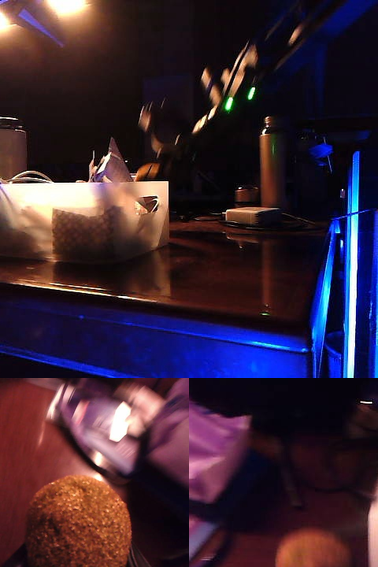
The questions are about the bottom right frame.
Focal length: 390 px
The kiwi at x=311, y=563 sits 32.0cm from the camera.
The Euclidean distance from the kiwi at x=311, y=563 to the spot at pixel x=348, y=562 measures 3.6cm.
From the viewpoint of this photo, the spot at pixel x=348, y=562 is 33.4cm away.
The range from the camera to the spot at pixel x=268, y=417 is 54.2cm.
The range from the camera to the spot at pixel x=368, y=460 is 53.7cm.
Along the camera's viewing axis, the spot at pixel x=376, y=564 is 23.5cm out.
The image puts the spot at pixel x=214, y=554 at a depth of 42.0cm.
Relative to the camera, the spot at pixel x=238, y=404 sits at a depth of 55.3cm.
